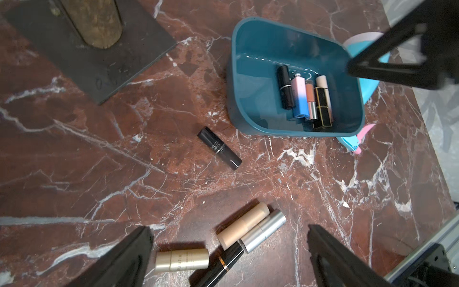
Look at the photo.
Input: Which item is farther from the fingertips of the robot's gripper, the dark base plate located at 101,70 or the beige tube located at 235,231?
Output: The dark base plate
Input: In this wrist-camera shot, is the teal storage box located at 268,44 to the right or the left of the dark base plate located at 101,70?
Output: Right
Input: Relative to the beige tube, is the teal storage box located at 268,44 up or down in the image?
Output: Up
